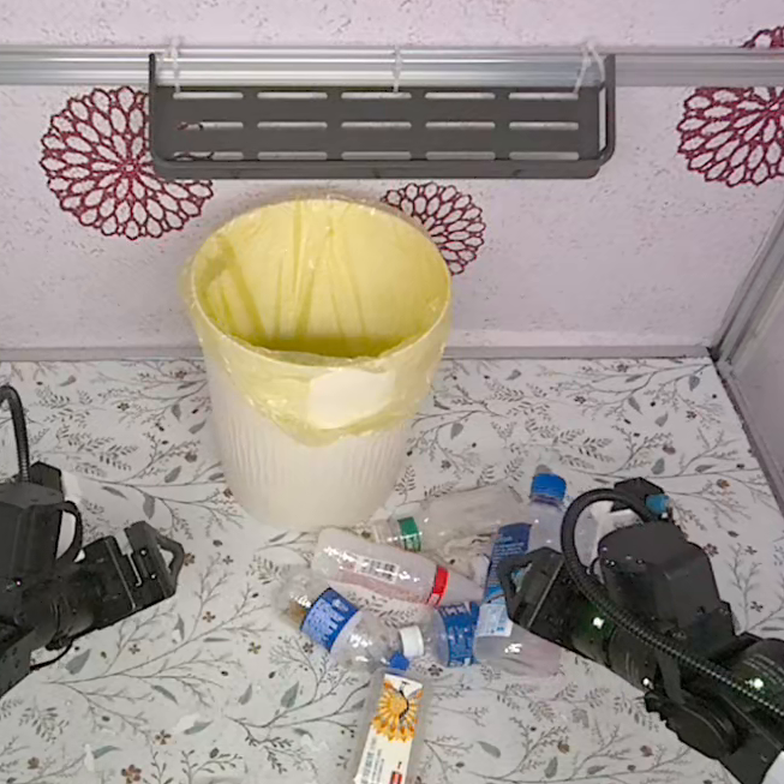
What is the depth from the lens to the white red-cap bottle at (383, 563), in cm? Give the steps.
Actual span: about 15.4 cm
Opposite edges: (314, 544), (452, 582)
Span in the image = sqrt((452 - 314)^2 + (582 - 544)^2) = 143 px
Focal length: about 890 px
Distance = focal length * actual span / span in the image = 890 * 15.4 / 143 = 95.8 cm
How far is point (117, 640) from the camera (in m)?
0.97
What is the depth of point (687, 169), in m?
1.07
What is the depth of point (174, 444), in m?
1.14
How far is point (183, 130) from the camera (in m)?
1.02
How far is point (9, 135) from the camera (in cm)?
102.3
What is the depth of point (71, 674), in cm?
94.2
